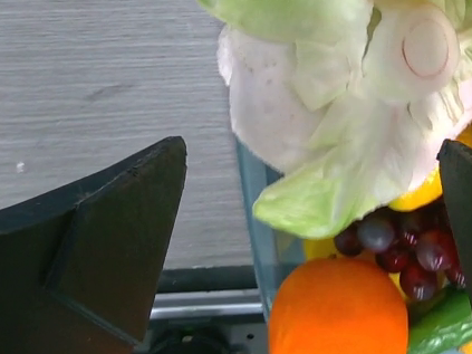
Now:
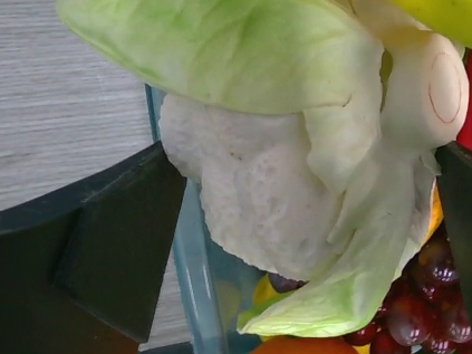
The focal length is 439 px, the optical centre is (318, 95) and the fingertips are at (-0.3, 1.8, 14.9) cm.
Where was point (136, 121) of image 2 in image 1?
[215, 65]
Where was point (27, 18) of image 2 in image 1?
out of view
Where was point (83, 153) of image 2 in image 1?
[171, 89]
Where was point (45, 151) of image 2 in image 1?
[143, 84]
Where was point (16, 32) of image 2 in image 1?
out of view
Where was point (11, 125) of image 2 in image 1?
[120, 61]
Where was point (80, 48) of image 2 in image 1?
[175, 0]
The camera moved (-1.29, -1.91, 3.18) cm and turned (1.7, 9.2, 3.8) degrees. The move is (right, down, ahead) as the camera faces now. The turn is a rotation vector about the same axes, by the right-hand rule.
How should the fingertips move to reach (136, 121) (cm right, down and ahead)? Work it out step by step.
In image 1: (215, 65)
Lens distortion: small
Corrected for the turn = (215, 65) rotated by (-1.7, -9.2, -3.8) degrees = (136, 87)
Shift in y = 87 − 121 = -34 px
Pixels from centre = 87 − 95 = -8 px
Depth = (focal length × move down − pixels from centre × move ahead) / shift = (439 × (-1.91) − (-8) × 3.18) / (-34) = (-838.49 − (-25.44)) / (-34) = -813.05 / (-34) = 23.9 cm
Right of the camera = (x − centre x) × depth / focal length = (136 − 318) × 23.9 / 439 = -9.9 cm
Down from the camera = (y − centre y) × depth / focal length = (121 − 95) × 23.9 / 439 = 1.4 cm
Offset = (right, down, depth) − fingertips = (-9.9, 1.4, 23.9) − (-0.3, 1.8, 14.9) = (-9.6, -0.4, 9.0) cm
Between the fingers? no
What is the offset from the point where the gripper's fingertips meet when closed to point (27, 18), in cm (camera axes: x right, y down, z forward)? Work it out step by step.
In image 1: out of view, so can't triangulate
Estimated depth ≈ 20.3 cm
Right of the camera ≈ -13.7 cm
Down from the camera ≈ -3.6 cm
Offset = (right, down, depth) − fingertips = (-13.7, -3.6, 20.3) − (-0.3, 1.8, 14.9) = (-13.4, -5.4, 5.4) cm
Between the fingers? no
